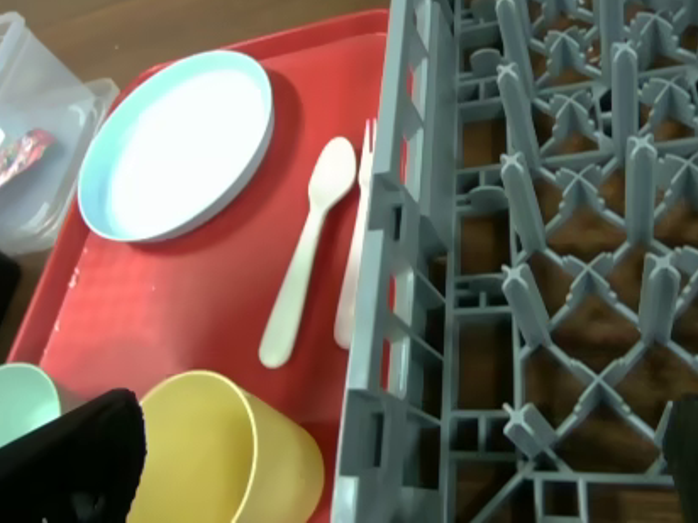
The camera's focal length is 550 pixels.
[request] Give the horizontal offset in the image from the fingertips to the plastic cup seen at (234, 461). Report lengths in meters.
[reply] Probably 0.089 meters left.
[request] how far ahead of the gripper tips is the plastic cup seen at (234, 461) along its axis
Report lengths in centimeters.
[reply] 13.3 centimeters.
